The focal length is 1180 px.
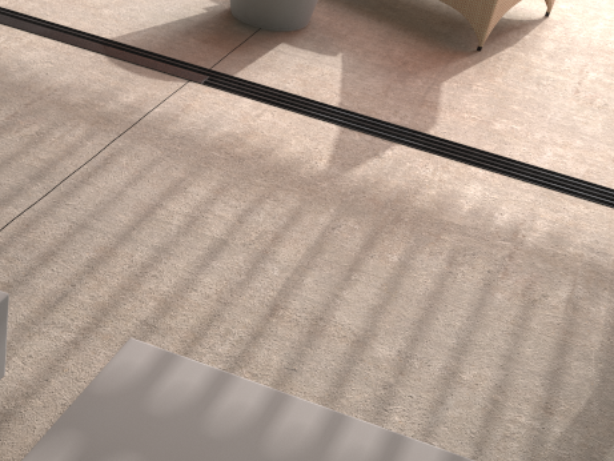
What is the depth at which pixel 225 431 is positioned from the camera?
6.71 feet

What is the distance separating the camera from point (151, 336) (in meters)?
2.65

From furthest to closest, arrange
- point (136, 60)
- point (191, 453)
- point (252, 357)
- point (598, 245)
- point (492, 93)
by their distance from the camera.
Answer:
point (492, 93) > point (136, 60) > point (598, 245) > point (252, 357) > point (191, 453)

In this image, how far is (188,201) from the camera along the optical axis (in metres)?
3.19

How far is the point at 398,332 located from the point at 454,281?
311 millimetres

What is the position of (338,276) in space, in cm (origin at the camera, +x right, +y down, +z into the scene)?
(8, 12, 300)

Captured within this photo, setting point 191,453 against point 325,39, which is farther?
point 325,39

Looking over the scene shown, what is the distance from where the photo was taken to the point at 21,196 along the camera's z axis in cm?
308

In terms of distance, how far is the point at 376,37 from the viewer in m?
4.55

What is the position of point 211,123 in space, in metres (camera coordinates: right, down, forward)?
(-0.30, -0.33, 3.63)

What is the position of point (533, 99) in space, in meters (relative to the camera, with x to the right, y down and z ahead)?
(0.82, -0.48, 4.28)

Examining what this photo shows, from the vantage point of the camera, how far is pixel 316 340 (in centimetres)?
274

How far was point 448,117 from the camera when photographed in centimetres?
401

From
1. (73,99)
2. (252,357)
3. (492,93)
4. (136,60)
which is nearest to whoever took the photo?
(252,357)

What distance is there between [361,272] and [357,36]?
5.68 feet

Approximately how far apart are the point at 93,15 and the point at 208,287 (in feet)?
5.84

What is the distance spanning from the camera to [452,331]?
9.41 feet

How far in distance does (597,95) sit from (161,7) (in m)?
1.68

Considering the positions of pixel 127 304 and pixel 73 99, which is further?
pixel 73 99

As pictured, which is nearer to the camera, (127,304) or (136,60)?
(127,304)

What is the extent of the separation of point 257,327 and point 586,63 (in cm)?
247

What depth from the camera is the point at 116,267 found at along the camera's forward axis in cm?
287

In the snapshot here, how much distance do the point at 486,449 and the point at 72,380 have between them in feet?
2.90
